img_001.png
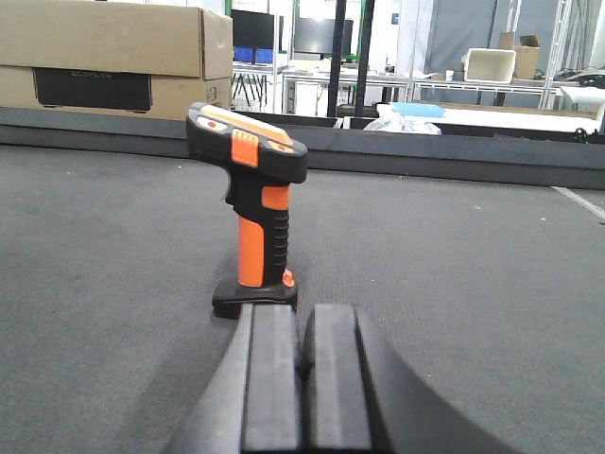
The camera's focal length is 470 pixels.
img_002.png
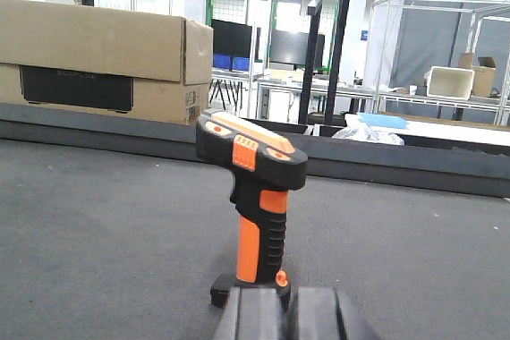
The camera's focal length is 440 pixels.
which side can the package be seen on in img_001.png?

left

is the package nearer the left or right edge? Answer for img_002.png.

left

